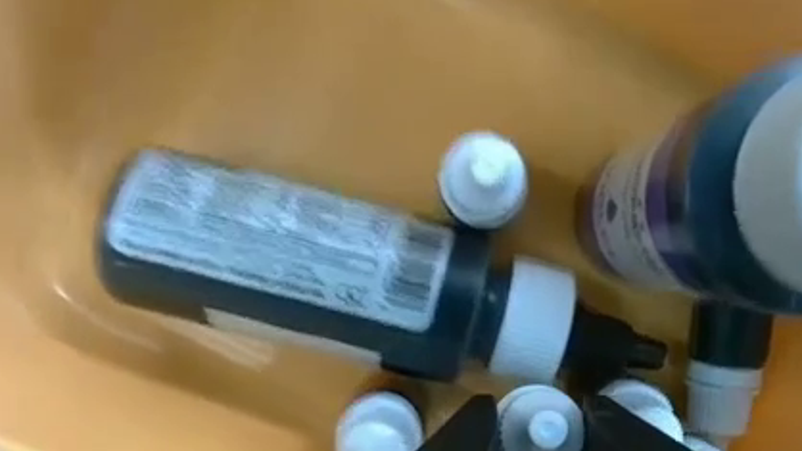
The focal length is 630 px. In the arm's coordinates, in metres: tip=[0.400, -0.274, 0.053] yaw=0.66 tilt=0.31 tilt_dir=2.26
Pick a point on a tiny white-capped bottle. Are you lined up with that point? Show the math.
Tiny white-capped bottle: pixel (538, 427)
Spot straight below the gripper: (546, 418)
Gap right in the picture ≈ -0.002 m
Gap up in the picture ≈ 0.000 m
Picture right, in the arm's axes = (cos(yaw), sin(yaw)) = (cos(0.66), sin(0.66)) = (0.790, 0.613)
Picture up, in the arm's axes = (-sin(yaw), cos(yaw)) = (-0.613, 0.790)
Move = gap right × picture right + gap up × picture up = -0.002 × (0.790, 0.613) + 0.000 × (-0.613, 0.790) = (-0.002, -0.001) m
Target = tip + move = (0.400, -0.274) + (-0.002, -0.001) = (0.398, -0.275) m
Distance to move = √((-0.002)² + (-0.001)²) = 0.002 m
Lined up (within 0.02 m)? 0.002 < 0.02, so yes
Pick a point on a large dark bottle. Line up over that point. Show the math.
Large dark bottle: pixel (304, 263)
Spot straight below the gripper: (546, 418)
Gap right in the picture ≈ -0.046 m
Gap up in the picture ≈ 0.027 m
Picture right, in the arm's axes = (cos(yaw), sin(yaw)) = (cos(0.66), sin(0.66)) = (0.790, 0.613)
Picture up, in the arm's axes = (-sin(yaw), cos(yaw)) = (-0.613, 0.790)
Move = gap right × picture right + gap up × picture up = -0.046 × (0.790, 0.613) + 0.027 × (-0.613, 0.790) = (-0.053, -0.007) m
Target = tip + move = (0.400, -0.274) + (-0.053, -0.007) = (0.347, -0.281) m
Distance to move = √((-0.053)² + (-0.007)²) = 0.053 m
Lined up already (within 0.02 m)? 0.053 ≥ 0.02, so no
